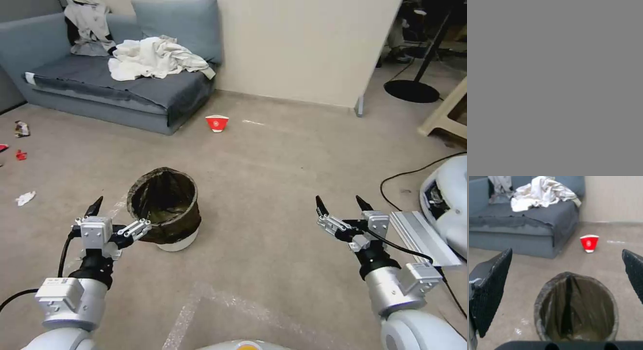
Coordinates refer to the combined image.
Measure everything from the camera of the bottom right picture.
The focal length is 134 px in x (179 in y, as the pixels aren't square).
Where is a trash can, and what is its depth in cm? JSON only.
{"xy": [577, 309], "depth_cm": 54.9}
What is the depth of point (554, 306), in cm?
50.2
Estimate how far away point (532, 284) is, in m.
0.958
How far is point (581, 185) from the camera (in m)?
1.469
